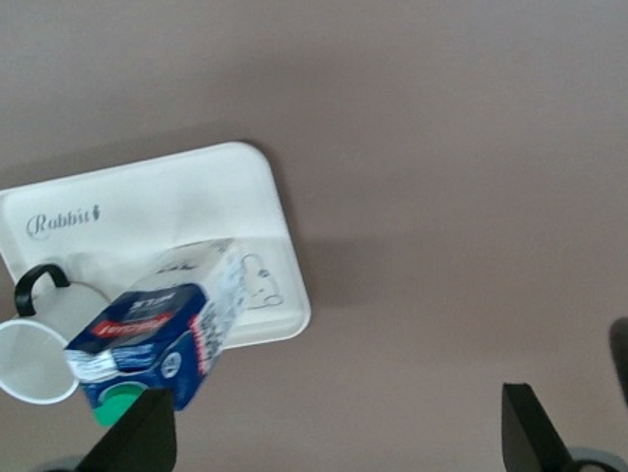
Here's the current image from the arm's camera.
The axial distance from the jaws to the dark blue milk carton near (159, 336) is 225 mm.
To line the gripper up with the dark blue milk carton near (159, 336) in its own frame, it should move 140 mm to the left and 70 mm down.
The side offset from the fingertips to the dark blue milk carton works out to 140 mm to the left.
